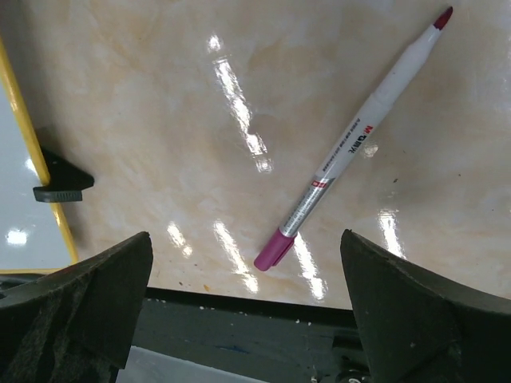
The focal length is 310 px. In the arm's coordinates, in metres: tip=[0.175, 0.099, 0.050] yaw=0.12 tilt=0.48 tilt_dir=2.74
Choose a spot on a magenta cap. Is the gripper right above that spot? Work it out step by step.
Magenta cap: at (279, 243)
Spot straight below the gripper: (278, 190)
Error right in the image ≈ 0.006 m
Error up in the image ≈ -0.035 m
Image right, in the arm's axes = (cos(yaw), sin(yaw)) = (cos(0.12), sin(0.12)) = (0.993, 0.120)
Image up, in the arm's axes = (-sin(yaw), cos(yaw)) = (-0.120, 0.993)
Move = error right * image right + error up * image up = 0.006 * (0.993, 0.120) + (-0.035) * (-0.120, 0.993) = (0.010, -0.034) m
Target = tip + move = (0.175, 0.099) + (0.010, -0.034) = (0.185, 0.065) m
Distance to move = sqrt(0.010^2 + (-0.034)^2) = 0.035 m
Lined up (within 0.02 m)? 0.035 >= 0.02, so no
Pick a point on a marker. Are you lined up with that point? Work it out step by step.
Marker: at (377, 107)
Spot straight below the gripper: (278, 190)
Error right in the image ≈ 0.041 m
Error up in the image ≈ 0.057 m
Image right, in the arm's axes = (cos(yaw), sin(yaw)) = (cos(0.12), sin(0.12)) = (0.993, 0.120)
Image up, in the arm's axes = (-sin(yaw), cos(yaw)) = (-0.120, 0.993)
Move = error right * image right + error up * image up = 0.041 * (0.993, 0.120) + 0.057 * (-0.120, 0.993) = (0.034, 0.062) m
Target = tip + move = (0.175, 0.099) + (0.034, 0.062) = (0.209, 0.161) m
Distance to move = sqrt(0.034^2 + 0.062^2) = 0.071 m
Lined up (within 0.02 m)? 0.071 >= 0.02, so no
